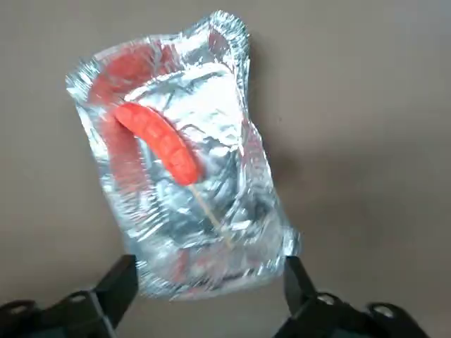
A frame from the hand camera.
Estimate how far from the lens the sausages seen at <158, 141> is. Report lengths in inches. Roughly 10.1 in.
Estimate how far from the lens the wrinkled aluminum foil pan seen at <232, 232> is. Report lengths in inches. Roughly 10.7 in.
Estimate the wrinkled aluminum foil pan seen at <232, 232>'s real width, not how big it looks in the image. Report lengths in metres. Approximately 0.148 m.
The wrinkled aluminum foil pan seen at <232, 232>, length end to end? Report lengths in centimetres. I'd say 23.6 cm.
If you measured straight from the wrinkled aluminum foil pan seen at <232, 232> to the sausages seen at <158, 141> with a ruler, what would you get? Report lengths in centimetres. I get 11.5 cm.
